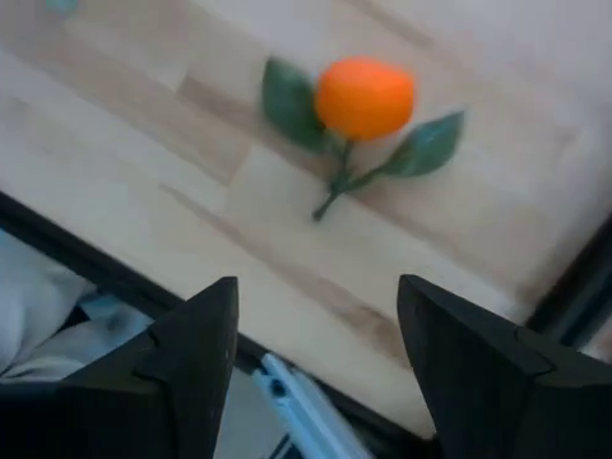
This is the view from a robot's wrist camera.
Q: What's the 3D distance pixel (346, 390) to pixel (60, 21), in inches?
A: 9.9
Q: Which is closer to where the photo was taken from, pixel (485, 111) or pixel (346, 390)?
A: pixel (485, 111)
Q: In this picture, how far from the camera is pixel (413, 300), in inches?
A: 3.9
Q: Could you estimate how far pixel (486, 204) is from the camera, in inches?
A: 8.4
